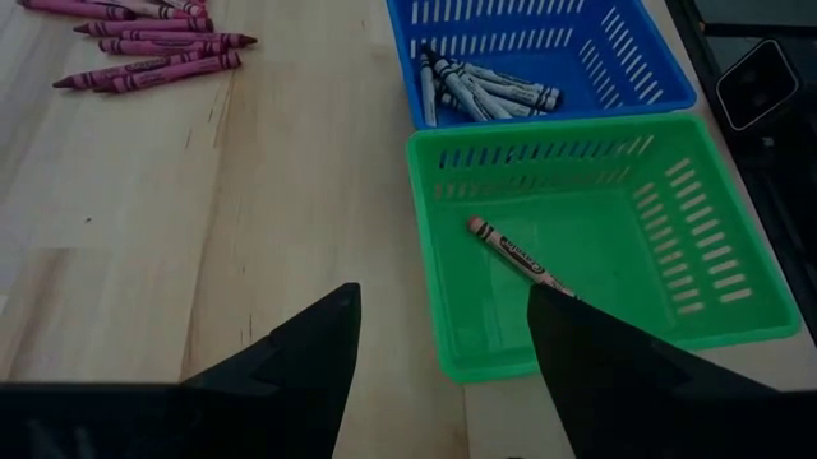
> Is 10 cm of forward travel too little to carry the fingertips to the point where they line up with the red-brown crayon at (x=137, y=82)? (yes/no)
Yes
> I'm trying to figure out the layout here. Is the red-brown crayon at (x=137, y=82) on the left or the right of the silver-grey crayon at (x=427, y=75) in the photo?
Left
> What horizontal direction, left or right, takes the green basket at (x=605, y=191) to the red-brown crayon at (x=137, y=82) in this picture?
Left
